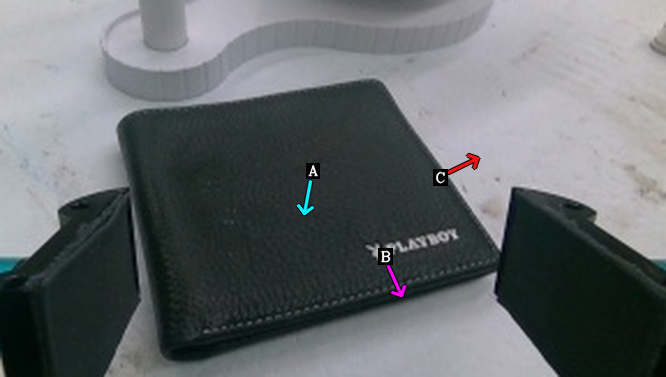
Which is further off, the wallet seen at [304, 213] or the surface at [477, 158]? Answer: surface at [477, 158]
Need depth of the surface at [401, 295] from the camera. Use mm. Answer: 161
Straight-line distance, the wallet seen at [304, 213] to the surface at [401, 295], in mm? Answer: 41
